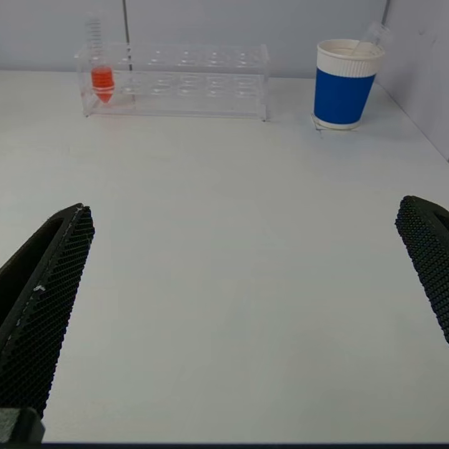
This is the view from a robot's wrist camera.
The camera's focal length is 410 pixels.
the cup at (x=348, y=67) grip opening (millimetres): 63
the cup at (x=348, y=67) estimated length (millimetres): 109
